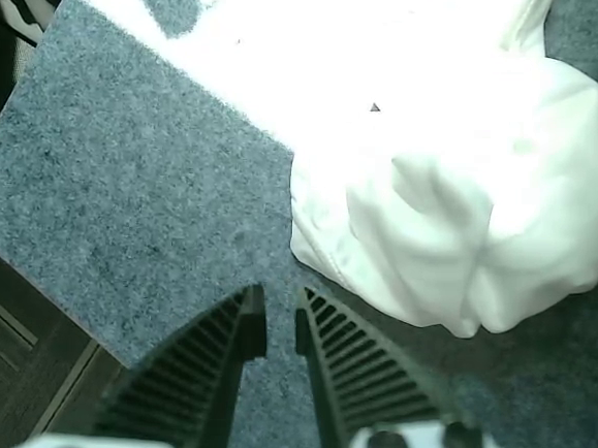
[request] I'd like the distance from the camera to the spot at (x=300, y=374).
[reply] 28.7 centimetres.
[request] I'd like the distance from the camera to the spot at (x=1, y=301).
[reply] 114.3 centimetres.
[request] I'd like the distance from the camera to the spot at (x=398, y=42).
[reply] 27.2 centimetres.
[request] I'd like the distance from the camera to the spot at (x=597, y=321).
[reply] 25.0 centimetres.
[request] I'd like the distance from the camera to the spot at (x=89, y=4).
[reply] 32.0 centimetres.
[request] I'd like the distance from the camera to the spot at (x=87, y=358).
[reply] 110.3 centimetres.
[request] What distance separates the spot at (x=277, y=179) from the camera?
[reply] 29.0 centimetres.
